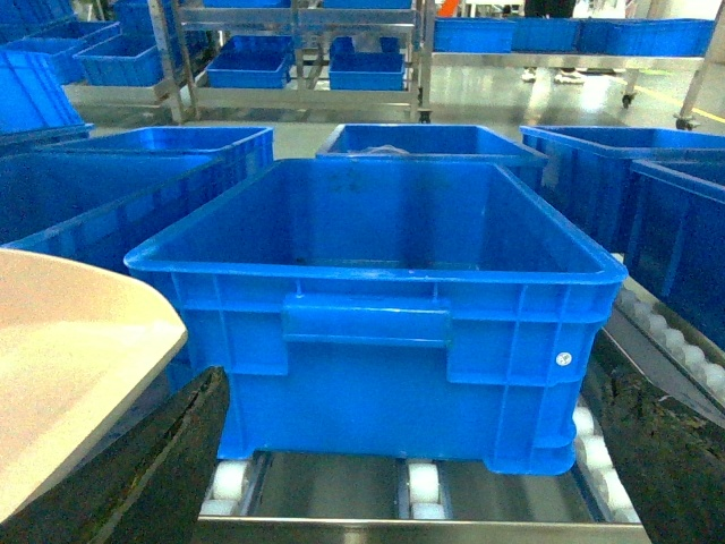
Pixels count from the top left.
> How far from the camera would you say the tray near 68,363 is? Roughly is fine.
0.26 m
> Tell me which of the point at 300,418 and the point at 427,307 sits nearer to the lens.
the point at 427,307
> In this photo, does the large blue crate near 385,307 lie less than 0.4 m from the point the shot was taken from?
yes
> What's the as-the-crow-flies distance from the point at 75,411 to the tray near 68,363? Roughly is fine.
0.05 m
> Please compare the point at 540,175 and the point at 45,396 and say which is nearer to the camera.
the point at 45,396
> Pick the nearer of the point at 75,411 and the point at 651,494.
the point at 651,494
